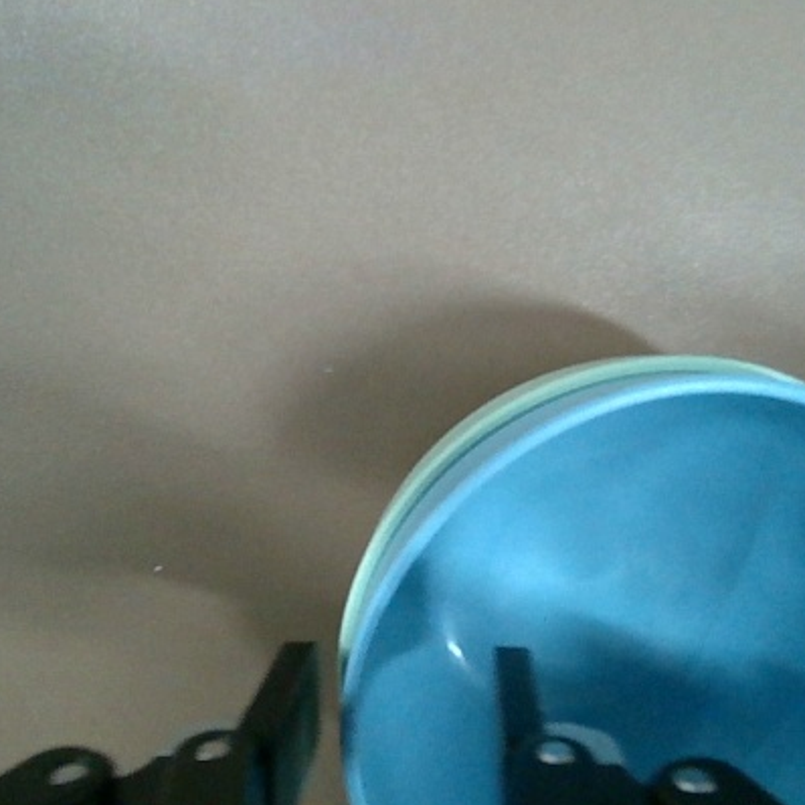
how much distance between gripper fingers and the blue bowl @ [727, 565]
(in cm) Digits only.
8.9
